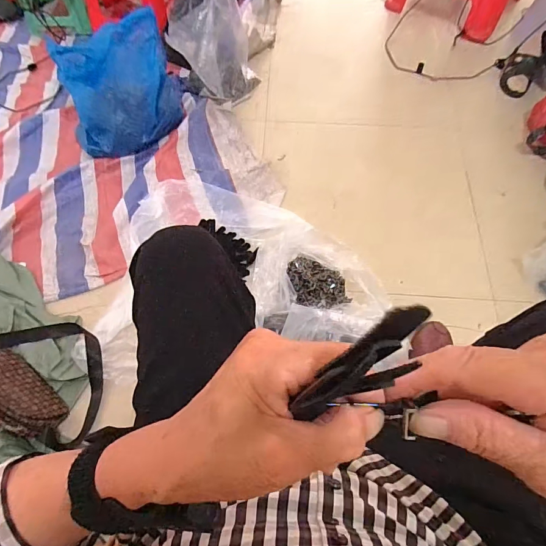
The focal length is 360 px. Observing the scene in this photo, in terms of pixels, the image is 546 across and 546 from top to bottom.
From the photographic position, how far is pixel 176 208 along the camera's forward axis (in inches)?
40.20

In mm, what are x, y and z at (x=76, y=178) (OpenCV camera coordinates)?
(-588, -274, 1081)

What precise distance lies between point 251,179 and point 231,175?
0.196 ft

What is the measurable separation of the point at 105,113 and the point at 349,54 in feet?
2.93

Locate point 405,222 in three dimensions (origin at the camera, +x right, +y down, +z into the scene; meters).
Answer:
(0.392, -0.141, 1.150)

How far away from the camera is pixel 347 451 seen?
0.492ft

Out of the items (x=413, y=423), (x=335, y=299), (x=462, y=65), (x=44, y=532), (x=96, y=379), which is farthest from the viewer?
(x=462, y=65)

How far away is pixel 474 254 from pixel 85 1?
1.58m

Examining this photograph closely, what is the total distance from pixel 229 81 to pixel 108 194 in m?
0.55

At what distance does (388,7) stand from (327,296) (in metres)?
1.33

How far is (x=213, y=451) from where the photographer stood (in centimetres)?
14.7

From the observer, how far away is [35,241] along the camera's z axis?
3.258 ft

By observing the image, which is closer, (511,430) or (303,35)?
(511,430)

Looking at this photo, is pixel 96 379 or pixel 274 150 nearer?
pixel 96 379

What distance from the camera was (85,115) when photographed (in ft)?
3.53

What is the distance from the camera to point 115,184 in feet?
3.61

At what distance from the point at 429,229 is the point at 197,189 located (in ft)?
2.24

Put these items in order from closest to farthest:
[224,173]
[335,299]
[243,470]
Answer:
[243,470]
[335,299]
[224,173]

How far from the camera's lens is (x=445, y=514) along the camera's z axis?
34.2cm

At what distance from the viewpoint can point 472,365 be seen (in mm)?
154

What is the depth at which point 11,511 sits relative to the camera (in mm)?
182

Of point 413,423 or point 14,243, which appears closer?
point 413,423

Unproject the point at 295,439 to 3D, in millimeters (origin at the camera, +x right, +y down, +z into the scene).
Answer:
(9, 71, 148)
